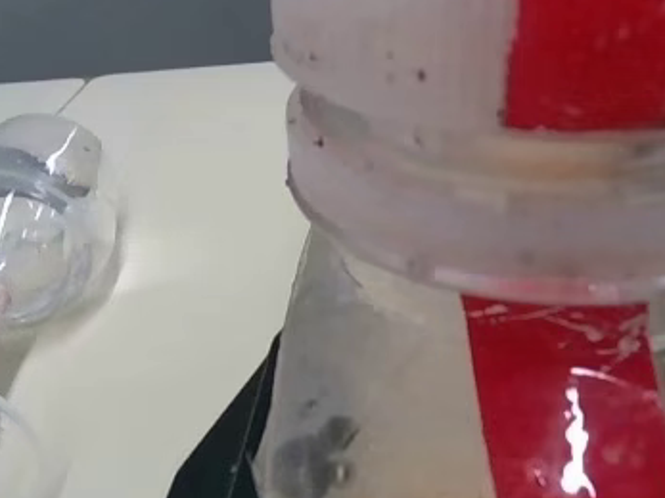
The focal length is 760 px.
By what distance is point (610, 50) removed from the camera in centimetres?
5.9

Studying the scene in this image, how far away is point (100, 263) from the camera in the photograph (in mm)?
323

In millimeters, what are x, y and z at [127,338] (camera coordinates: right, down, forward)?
(-79, 35, 309)

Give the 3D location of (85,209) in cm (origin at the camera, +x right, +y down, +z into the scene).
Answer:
(-9.8, -1.5, 31.9)

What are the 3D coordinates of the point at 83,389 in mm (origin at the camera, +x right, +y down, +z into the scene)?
(-89, 52, 287)

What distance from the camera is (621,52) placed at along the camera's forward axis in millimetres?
59

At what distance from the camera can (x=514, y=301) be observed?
59 mm

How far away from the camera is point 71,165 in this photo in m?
0.32

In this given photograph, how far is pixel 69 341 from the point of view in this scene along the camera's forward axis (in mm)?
311

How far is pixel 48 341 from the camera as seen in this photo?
313mm

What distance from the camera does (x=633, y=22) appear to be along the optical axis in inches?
2.29

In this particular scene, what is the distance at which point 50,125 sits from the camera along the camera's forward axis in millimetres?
332
